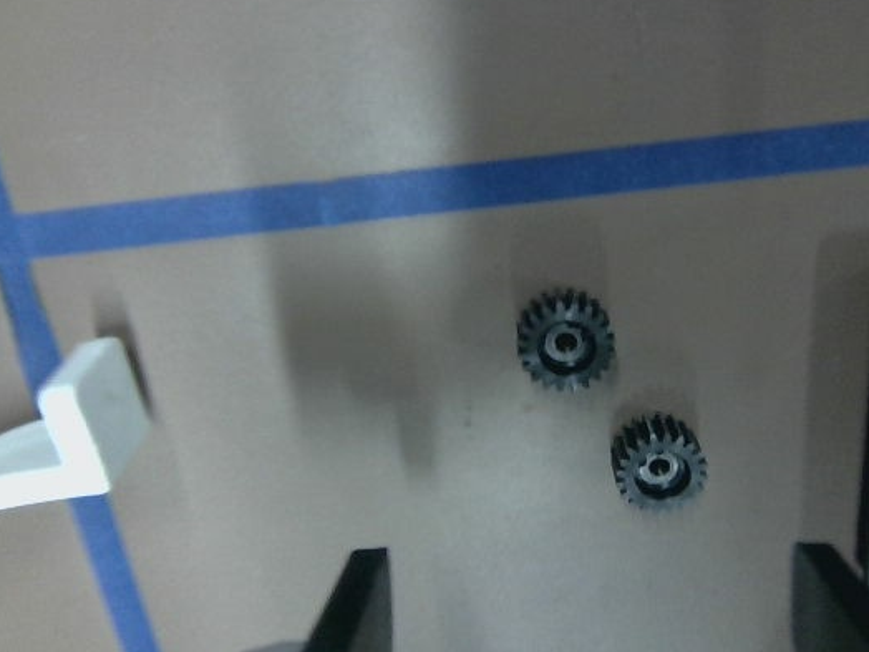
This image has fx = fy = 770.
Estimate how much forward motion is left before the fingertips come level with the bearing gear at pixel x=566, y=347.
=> 1.8 centimeters
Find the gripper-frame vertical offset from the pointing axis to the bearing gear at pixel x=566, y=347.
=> up by 4.4 centimeters
